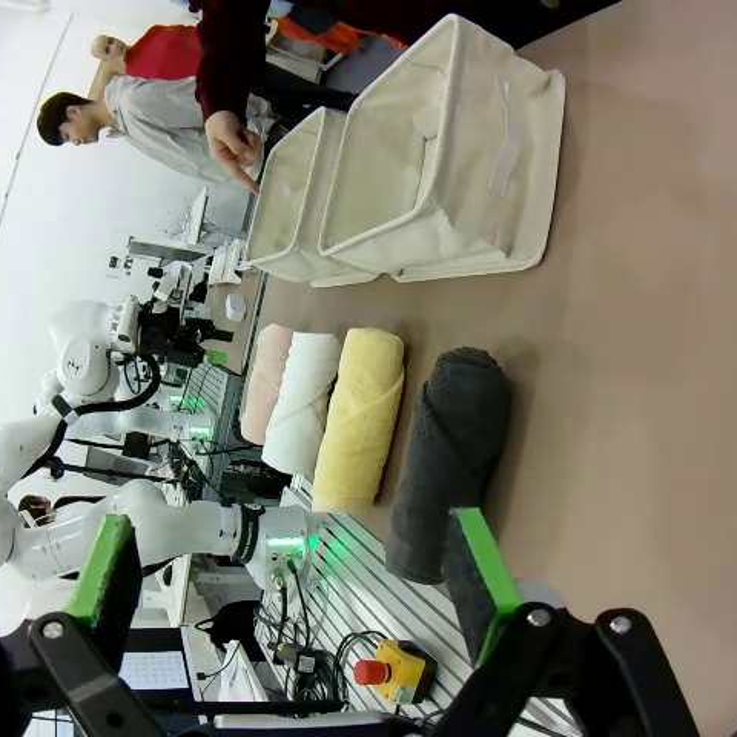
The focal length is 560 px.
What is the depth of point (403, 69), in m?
0.569
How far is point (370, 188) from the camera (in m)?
0.703
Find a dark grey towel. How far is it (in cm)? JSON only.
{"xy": [461, 418], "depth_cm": 45.6}
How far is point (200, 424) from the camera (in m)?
2.216
